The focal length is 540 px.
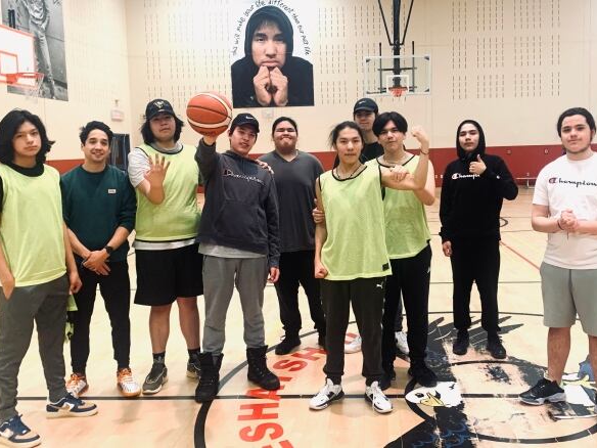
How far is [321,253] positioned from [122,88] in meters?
13.6

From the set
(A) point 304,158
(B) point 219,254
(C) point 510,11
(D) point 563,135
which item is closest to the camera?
(D) point 563,135

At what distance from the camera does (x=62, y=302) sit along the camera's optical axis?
3100 millimetres

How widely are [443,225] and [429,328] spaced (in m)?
1.04

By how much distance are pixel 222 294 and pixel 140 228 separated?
25.0 inches

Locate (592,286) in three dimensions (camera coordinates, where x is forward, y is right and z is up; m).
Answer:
(2.69, 1.50, -0.32)

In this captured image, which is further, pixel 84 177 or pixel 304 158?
pixel 304 158

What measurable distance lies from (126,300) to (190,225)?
2.06 feet

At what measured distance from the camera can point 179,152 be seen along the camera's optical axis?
135 inches

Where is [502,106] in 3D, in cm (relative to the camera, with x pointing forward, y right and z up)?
(1466, 562, 323)

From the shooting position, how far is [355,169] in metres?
3.11

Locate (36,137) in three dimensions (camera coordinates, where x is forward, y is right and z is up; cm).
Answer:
(292, -135, 45)

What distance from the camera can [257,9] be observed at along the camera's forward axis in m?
14.8

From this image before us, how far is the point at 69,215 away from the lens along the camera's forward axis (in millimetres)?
3299

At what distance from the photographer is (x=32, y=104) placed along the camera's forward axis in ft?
36.9

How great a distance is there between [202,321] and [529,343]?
2.79 meters

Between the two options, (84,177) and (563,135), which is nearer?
(563,135)

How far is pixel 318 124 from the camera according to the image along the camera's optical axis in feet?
49.5

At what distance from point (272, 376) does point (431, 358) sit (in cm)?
116

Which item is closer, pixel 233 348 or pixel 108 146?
pixel 108 146

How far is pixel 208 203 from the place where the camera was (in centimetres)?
330

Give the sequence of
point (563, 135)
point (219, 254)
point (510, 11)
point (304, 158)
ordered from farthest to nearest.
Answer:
point (510, 11)
point (304, 158)
point (219, 254)
point (563, 135)

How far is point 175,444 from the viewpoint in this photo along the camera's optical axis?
2877 mm
